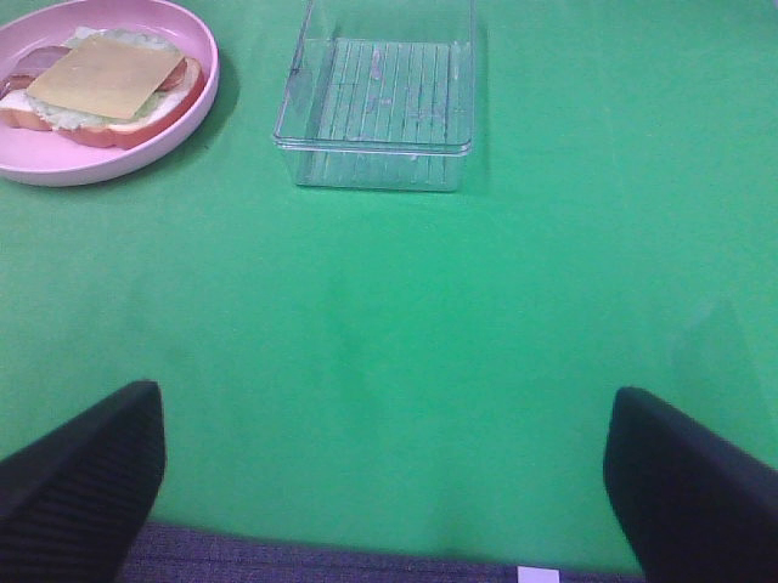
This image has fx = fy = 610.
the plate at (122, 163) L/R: Left.
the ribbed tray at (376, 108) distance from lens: 470 millimetres.
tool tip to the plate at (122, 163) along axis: 321 millimetres.
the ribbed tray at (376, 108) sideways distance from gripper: Left by 2 millimetres.
